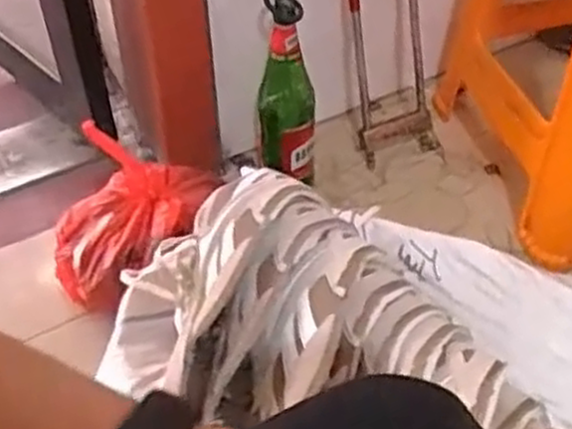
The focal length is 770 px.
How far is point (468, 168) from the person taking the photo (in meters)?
1.03

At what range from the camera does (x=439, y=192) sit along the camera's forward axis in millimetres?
1015

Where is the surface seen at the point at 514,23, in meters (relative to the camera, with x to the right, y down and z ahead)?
(0.347, -0.289, 1.116)

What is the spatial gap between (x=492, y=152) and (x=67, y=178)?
568mm

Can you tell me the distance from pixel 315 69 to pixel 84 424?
846mm

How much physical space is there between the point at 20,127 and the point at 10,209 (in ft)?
0.37

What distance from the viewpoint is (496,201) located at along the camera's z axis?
1.00 m

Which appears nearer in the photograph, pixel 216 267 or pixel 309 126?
pixel 216 267

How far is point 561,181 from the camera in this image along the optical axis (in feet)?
2.85

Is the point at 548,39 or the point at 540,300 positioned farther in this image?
the point at 548,39

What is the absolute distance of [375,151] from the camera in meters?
1.04

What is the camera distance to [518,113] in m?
0.86

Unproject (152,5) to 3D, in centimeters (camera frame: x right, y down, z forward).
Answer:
(-20.2, -32.1, 117.1)

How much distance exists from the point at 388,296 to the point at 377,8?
0.54 metres

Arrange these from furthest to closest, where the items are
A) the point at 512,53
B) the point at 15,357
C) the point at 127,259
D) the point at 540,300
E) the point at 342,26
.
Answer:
the point at 512,53
the point at 342,26
the point at 127,259
the point at 540,300
the point at 15,357

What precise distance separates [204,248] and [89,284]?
229 millimetres

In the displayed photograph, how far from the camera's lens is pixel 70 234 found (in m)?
0.88

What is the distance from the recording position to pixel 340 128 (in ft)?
3.50

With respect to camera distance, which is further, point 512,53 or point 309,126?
point 512,53

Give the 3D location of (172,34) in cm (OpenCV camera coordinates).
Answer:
(-17.6, -28.4, 120.3)

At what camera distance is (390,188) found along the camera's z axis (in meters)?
1.03

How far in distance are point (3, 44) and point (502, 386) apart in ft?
2.77

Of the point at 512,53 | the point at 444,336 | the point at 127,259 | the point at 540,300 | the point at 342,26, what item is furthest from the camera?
the point at 512,53
